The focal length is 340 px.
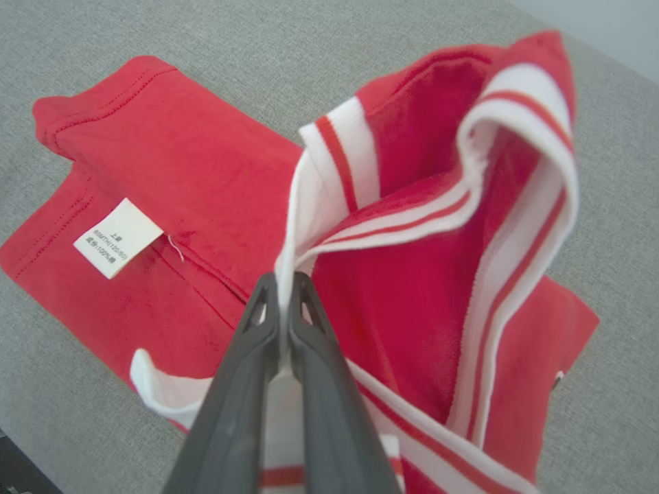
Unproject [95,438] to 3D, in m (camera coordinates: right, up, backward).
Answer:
(-0.122, -0.101, -0.163)

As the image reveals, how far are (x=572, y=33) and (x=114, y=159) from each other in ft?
1.17

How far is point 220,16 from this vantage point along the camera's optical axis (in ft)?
0.73

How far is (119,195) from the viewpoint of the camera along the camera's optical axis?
16.4 centimetres

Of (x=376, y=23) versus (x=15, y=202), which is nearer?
(x=15, y=202)

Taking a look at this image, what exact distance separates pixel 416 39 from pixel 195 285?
0.22 metres

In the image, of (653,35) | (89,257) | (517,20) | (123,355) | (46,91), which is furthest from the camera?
(653,35)

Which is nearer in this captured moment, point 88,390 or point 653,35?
point 88,390

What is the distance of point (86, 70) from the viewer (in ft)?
0.67

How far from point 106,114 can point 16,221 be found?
0.286ft

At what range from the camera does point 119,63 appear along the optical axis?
0.21 meters

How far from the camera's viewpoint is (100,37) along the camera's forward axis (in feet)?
0.69

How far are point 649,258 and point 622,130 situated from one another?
0.09m

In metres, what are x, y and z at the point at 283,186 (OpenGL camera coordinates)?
(-0.025, 0.032, -0.178)

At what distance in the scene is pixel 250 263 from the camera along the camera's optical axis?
165 millimetres

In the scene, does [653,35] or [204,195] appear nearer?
[204,195]

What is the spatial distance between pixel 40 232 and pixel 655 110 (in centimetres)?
41.5

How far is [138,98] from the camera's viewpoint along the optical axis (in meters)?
0.18

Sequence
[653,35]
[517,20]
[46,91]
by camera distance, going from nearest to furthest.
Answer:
[46,91] → [517,20] → [653,35]

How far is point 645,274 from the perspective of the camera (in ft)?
0.67

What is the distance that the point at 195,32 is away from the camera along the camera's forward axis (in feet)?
0.71

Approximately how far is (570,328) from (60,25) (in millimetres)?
373

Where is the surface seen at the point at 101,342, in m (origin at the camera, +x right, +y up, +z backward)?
(-0.119, -0.050, -0.164)
